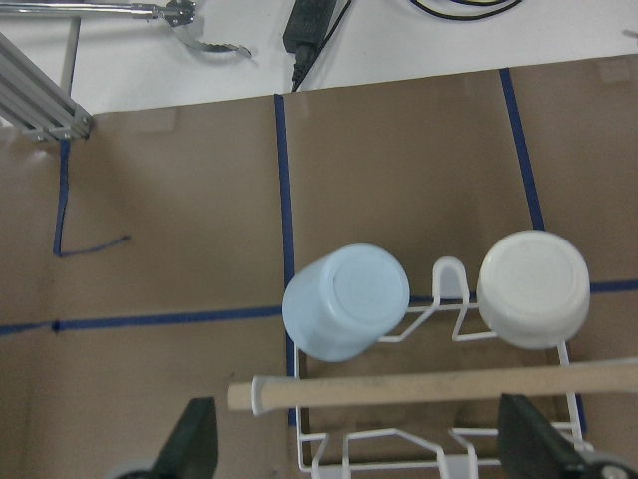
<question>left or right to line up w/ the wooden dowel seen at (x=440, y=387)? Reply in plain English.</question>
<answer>Hmm, right.</answer>
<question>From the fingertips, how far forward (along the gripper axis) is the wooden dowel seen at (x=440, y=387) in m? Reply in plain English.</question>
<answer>I'd say 0.076m.</answer>
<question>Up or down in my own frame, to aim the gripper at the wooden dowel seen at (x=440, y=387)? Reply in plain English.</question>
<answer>Go down.</answer>
